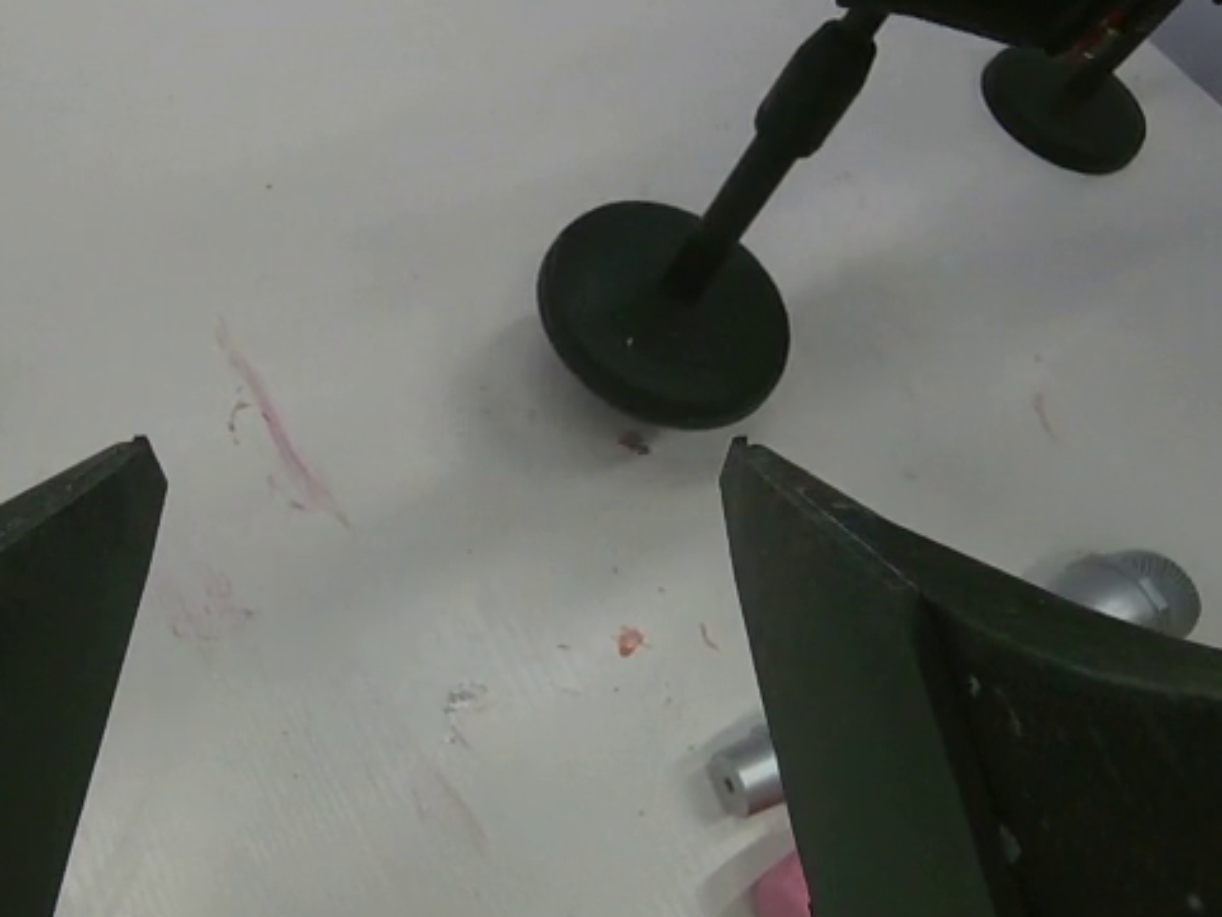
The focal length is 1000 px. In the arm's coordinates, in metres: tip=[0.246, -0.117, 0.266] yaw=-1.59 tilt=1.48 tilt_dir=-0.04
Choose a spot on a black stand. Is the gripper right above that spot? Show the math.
Black stand: at (659, 308)
Spot straight below the gripper: (328, 789)
Gap right in the image ~ 0.119 m
Gap up in the image ~ 0.178 m
Image right, in the arm's axes = (cos(yaw), sin(yaw)) = (cos(-1.59), sin(-1.59)) = (-0.019, -1.000)
Image up, in the arm's axes = (-sin(yaw), cos(yaw)) = (1.000, -0.019)
Move = gap right * image right + gap up * image up = 0.119 * (-0.019, -1.000) + 0.178 * (1.000, -0.019) = (0.176, -0.122) m
New position = tip + move = (0.246, -0.117) + (0.176, -0.122) = (0.422, -0.239) m
Length of the move = sqrt(0.176**2 + (-0.122)**2) = 0.214 m
Lined up (within 0.02 m)? 0.214 >= 0.02, so no
